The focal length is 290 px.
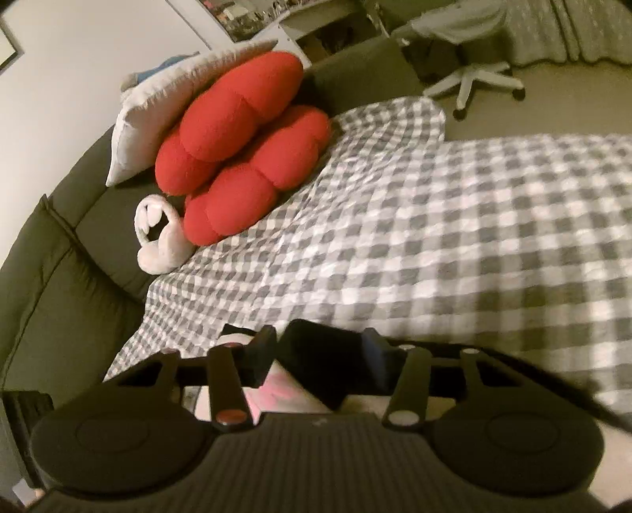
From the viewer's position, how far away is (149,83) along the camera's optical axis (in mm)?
352

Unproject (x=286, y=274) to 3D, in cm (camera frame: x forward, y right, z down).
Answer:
(31.4, -3.3, 1.3)

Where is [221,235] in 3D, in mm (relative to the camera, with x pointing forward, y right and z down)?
(478, -162, -45)

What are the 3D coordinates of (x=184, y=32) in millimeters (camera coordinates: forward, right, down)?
(850, -555, -961)

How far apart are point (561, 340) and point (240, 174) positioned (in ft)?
1.48

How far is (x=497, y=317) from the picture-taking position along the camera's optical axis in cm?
16.4

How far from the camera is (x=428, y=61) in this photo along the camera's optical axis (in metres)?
1.24

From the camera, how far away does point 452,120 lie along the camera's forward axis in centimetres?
102.9

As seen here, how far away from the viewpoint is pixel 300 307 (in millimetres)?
268

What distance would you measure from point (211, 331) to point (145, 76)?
53.9cm

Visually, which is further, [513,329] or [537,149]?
[537,149]

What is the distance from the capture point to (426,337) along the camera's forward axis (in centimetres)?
18.7

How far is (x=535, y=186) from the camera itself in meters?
0.20

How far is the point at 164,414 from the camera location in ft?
0.16

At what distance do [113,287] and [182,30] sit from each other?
1.07 meters

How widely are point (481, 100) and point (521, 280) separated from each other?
1.27 meters

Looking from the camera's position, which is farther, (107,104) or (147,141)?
(107,104)

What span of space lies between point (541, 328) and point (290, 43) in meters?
1.10

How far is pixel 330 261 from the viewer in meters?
0.28

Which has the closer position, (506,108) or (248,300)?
(248,300)

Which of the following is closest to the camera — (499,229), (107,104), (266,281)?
(499,229)

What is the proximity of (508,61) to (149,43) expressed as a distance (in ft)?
5.52

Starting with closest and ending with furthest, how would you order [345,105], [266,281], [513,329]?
[513,329] < [266,281] < [345,105]
